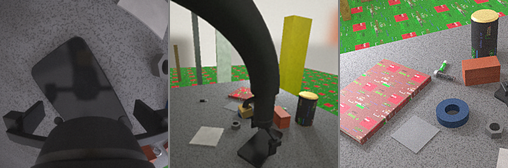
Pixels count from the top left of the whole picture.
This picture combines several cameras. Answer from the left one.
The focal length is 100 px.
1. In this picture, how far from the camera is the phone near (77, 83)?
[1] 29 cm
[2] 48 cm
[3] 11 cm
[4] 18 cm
3
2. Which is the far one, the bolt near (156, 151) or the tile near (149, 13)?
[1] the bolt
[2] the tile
1
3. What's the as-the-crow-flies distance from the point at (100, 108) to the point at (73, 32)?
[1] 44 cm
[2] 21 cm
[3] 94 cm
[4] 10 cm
4
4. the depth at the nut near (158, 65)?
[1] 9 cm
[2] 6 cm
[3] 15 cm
1
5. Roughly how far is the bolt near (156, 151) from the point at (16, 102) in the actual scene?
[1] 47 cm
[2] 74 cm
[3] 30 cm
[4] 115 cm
3
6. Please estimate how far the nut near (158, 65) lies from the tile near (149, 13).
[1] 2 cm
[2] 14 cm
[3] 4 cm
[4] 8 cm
4
